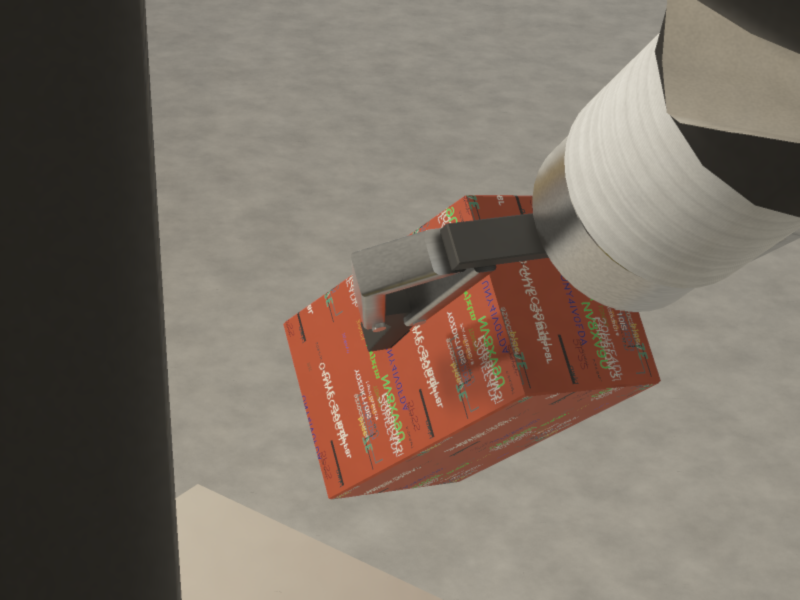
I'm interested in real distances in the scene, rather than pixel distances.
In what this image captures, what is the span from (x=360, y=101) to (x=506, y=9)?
2.187ft

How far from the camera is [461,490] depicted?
1.892 meters

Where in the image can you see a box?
[462,372]

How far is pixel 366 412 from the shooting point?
0.644 m

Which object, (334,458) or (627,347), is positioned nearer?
(627,347)

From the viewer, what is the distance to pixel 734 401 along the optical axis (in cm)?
210.6

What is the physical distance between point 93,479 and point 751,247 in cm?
27.6

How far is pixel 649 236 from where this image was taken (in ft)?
1.579

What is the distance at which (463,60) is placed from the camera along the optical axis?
3216mm

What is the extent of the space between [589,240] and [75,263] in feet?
0.971

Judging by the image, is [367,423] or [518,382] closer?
[518,382]

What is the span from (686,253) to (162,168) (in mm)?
2241

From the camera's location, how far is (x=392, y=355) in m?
0.630

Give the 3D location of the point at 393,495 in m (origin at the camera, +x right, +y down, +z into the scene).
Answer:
(-0.007, 0.220, 1.875)

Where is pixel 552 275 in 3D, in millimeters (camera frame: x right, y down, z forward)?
(55, -9, 604)

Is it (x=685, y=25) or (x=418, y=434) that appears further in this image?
(x=418, y=434)

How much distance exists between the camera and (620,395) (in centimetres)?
61.9

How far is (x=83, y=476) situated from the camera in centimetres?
24.5
